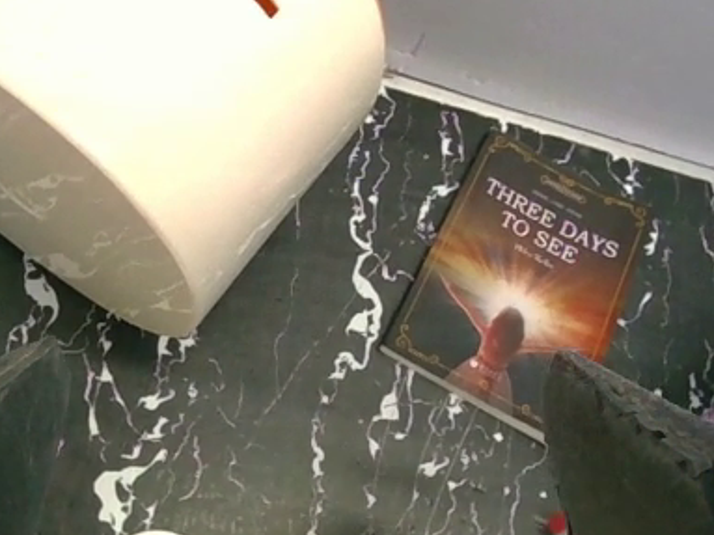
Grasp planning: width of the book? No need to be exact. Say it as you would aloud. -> fourteen centimetres
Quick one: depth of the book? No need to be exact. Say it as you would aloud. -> fifty-nine centimetres
